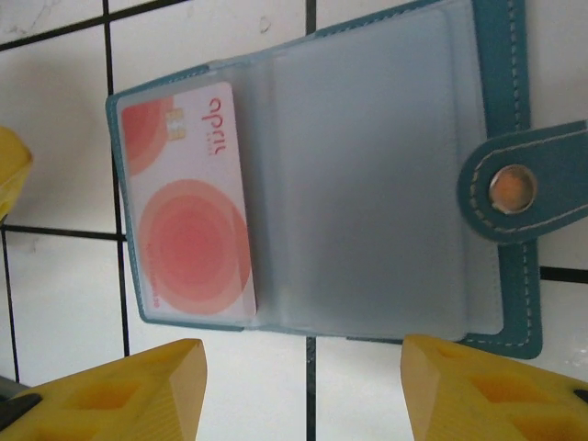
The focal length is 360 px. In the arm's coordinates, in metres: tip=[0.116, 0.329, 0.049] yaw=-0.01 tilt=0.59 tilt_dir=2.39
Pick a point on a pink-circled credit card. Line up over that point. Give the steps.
Pink-circled credit card: at (188, 234)
Spot straight below the gripper: (345, 317)
Gap right in the picture ≈ -0.060 m
Gap up in the picture ≈ 0.026 m
Picture right, in the arm's axes = (cos(yaw), sin(yaw)) = (cos(-0.01), sin(-0.01)) = (1.000, -0.010)
Picture up, in the arm's axes = (-sin(yaw), cos(yaw)) = (0.010, 1.000)
Move = gap right · picture right + gap up · picture up = -0.060 · (1.000, -0.010) + 0.026 · (0.010, 1.000) = (-0.060, 0.027) m
Target = tip + move = (0.116, 0.329) + (-0.060, 0.027) = (0.056, 0.356) m
Length of the move = √((-0.060)² + 0.027²) = 0.066 m
Lined up to begin with (within 0.02 m)? 0.066 ≥ 0.02, so no
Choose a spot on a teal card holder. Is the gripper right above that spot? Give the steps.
Teal card holder: at (500, 55)
Spot straight below the gripper: (345, 317)
Gap right in the picture ≈ 0.045 m
Gap up in the picture ≈ 0.078 m
Picture right, in the arm's axes = (cos(yaw), sin(yaw)) = (cos(-0.01), sin(-0.01)) = (1.000, -0.010)
Picture up, in the arm's axes = (-sin(yaw), cos(yaw)) = (0.010, 1.000)
Move = gap right · picture right + gap up · picture up = 0.045 · (1.000, -0.010) + 0.078 · (0.010, 1.000) = (0.046, 0.078) m
Target = tip + move = (0.116, 0.329) + (0.046, 0.078) = (0.162, 0.407) m
Length of the move = √(0.046² + 0.078²) = 0.091 m
Lined up (within 0.02 m)? 0.091 ≥ 0.02, so no
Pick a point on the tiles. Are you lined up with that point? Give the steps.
Tiles: at (56, 110)
Spot straight below the gripper: (345, 317)
Gap right in the picture ≈ -0.152 m
Gap up in the picture ≈ 0.086 m
Picture right, in the arm's axes = (cos(yaw), sin(yaw)) = (cos(-0.01), sin(-0.01)) = (1.000, -0.010)
Picture up, in the arm's axes = (-sin(yaw), cos(yaw)) = (0.010, 1.000)
Move = gap right · picture right + gap up · picture up = -0.152 · (1.000, -0.010) + 0.086 · (0.010, 1.000) = (-0.151, 0.088) m
Target = tip + move = (0.116, 0.329) + (-0.151, 0.088) = (-0.035, 0.417) m
Length of the move = √((-0.151)² + 0.088²) = 0.175 m
Lined up (within 0.02 m)? 0.175 ≥ 0.02, so no
